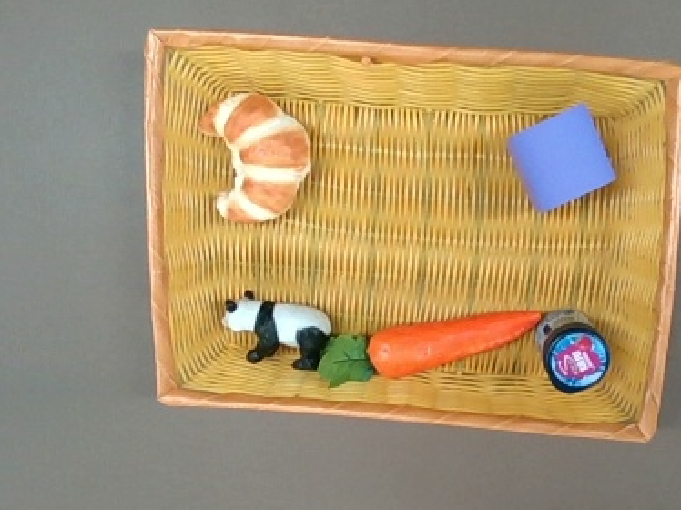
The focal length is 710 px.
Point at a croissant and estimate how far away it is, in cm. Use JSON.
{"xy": [266, 141], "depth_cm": 53.4}
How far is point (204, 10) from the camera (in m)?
0.571
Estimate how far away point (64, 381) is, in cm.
62.4
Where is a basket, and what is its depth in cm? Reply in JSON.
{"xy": [412, 223], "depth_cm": 58.9}
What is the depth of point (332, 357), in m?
0.574
